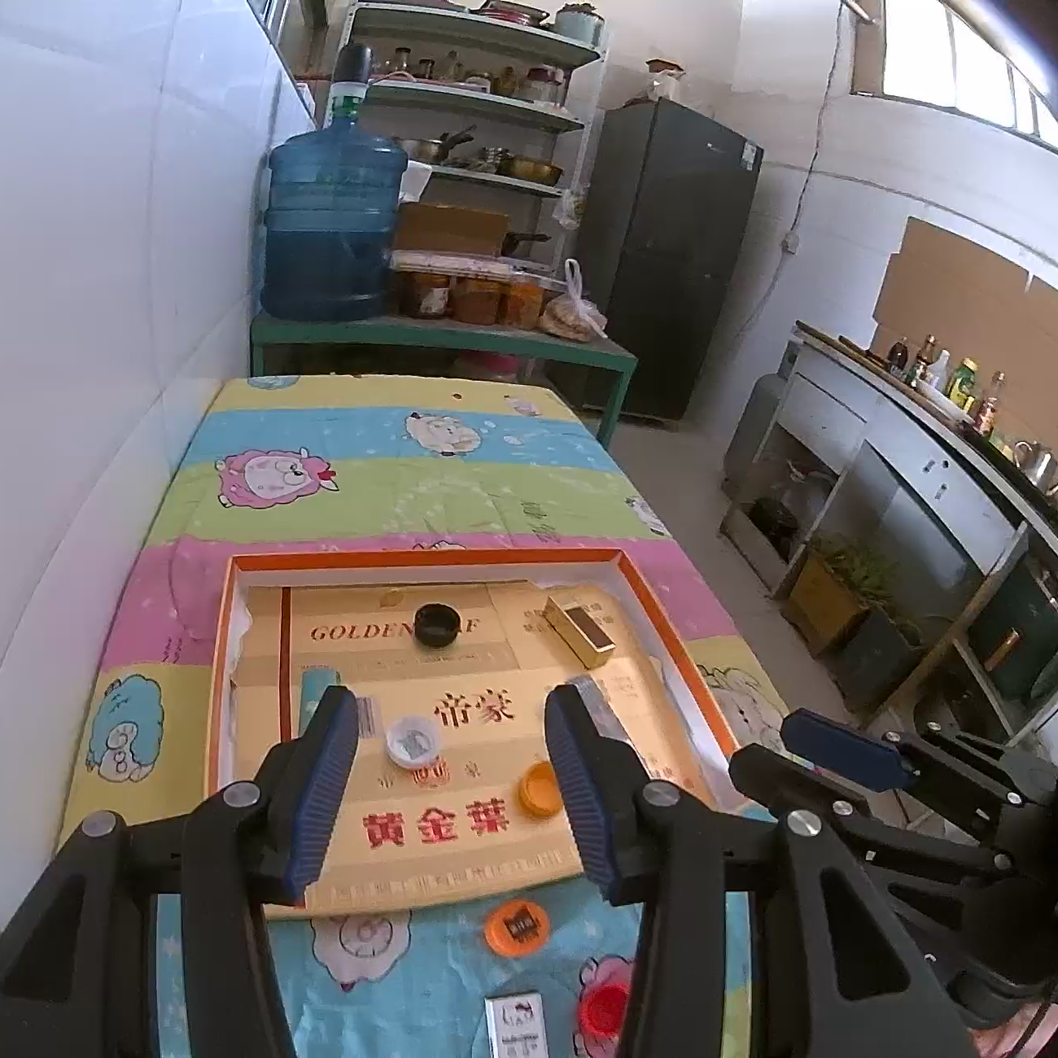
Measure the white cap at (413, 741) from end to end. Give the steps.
Real span ≈ 3.0 cm
Edge pixels: (386, 747), (441, 736)
Span in pixels = √((441 - 386)² + (747 - 736)²) = 56 px
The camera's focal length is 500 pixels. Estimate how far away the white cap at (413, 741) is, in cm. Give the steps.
Distance from the camera = focal length × real span / span in pixels = 500 × 3.0 / 56 = 26.8 cm
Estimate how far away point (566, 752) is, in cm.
10.1
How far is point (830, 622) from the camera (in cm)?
106.9
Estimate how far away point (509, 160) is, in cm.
148.0
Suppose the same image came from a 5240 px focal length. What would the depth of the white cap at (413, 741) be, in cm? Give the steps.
Distance from the camera = focal length × real span / span in pixels = 5240 × 3.0 / 56 = 280.7 cm
